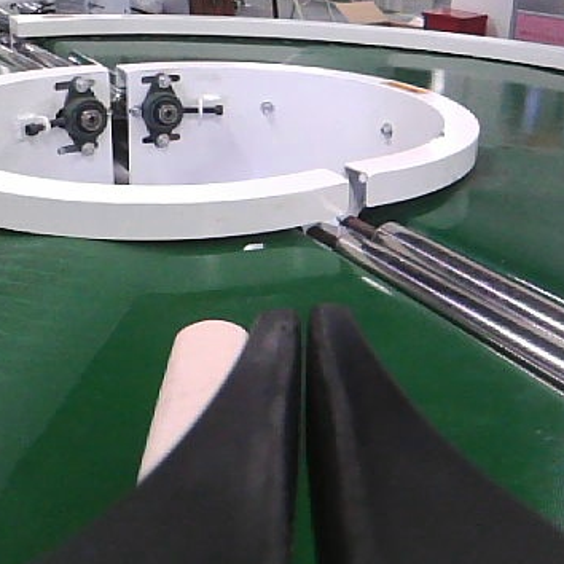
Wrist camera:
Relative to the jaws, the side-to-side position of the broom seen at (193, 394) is 4 centimetres to the left.
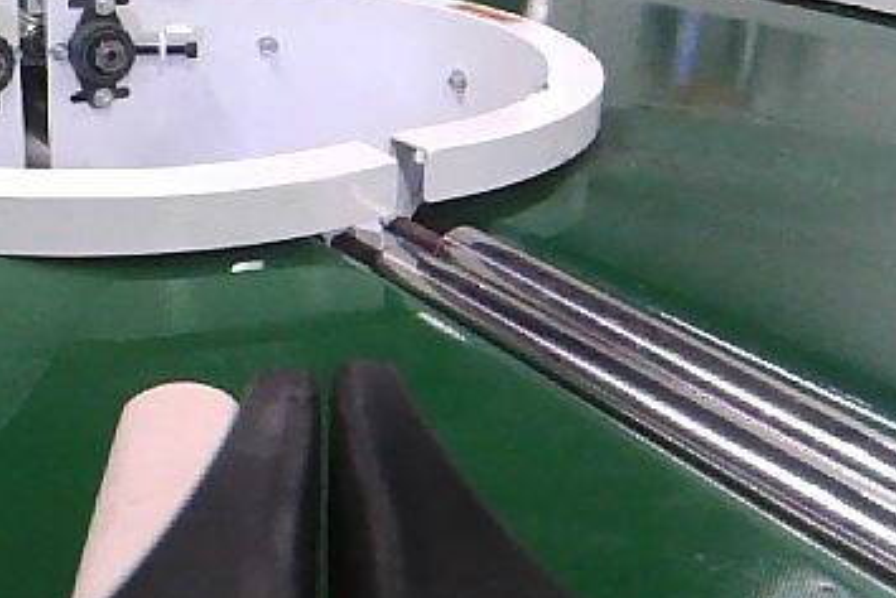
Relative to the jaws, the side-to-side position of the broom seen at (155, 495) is 4 centimetres to the left.
